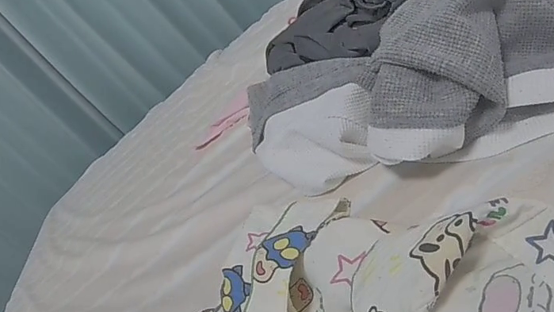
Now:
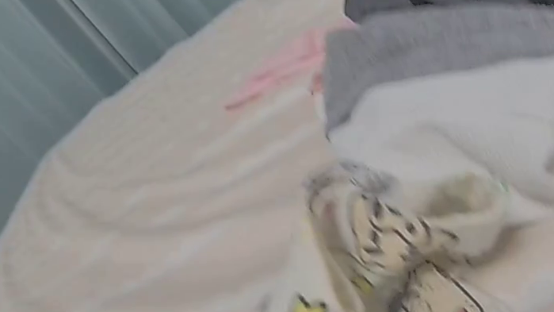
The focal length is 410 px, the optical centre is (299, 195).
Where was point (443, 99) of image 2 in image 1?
[300, 117]
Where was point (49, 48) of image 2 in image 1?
[45, 118]
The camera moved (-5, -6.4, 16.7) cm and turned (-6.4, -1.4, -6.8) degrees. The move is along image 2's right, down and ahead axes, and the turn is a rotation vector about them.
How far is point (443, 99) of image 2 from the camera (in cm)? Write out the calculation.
In image 1: (300, 117)
Lens distortion: too large to triangulate
Depth ≈ 19.1 cm
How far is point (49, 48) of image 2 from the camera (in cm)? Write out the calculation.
In image 1: (45, 118)
Lens distortion: too large to triangulate
Depth ≈ 112.4 cm
